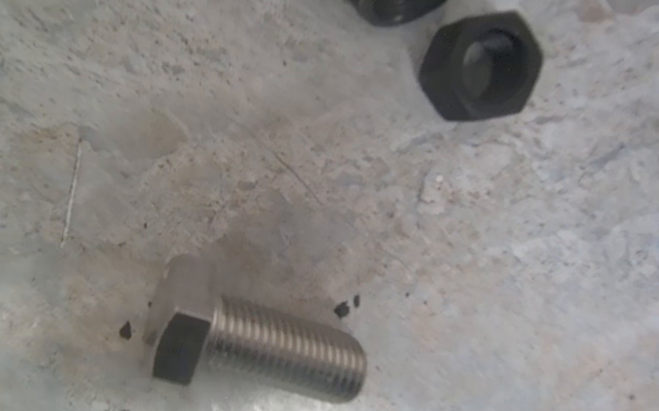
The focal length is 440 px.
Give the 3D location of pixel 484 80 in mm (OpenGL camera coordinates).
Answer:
(35, 27, -113)

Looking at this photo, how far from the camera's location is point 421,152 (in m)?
0.113

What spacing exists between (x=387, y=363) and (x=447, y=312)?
20mm

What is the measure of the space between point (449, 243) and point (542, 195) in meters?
0.026

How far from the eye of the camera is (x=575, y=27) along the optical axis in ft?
0.387

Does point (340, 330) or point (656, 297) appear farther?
point (656, 297)

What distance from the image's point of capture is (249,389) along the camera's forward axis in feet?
0.368

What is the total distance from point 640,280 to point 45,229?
0.152 m

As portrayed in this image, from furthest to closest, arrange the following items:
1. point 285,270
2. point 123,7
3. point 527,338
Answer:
point 527,338 > point 285,270 > point 123,7

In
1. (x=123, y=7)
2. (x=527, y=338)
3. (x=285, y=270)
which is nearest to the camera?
(x=123, y=7)

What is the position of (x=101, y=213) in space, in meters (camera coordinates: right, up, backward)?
(-0.053, -0.002, -0.093)

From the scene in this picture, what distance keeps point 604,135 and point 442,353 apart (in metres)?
0.065

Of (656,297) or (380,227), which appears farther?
(656,297)

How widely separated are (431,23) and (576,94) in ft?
0.133

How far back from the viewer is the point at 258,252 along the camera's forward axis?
0.348ft

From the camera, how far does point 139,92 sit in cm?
9.1

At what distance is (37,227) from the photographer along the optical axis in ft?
0.295

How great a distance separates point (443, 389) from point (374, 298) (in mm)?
31

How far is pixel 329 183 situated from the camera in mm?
108

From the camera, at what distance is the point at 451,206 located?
0.118 metres

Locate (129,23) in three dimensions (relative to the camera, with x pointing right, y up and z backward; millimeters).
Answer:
(-44, 37, -88)

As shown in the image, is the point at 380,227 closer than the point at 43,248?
No

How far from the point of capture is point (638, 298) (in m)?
0.138
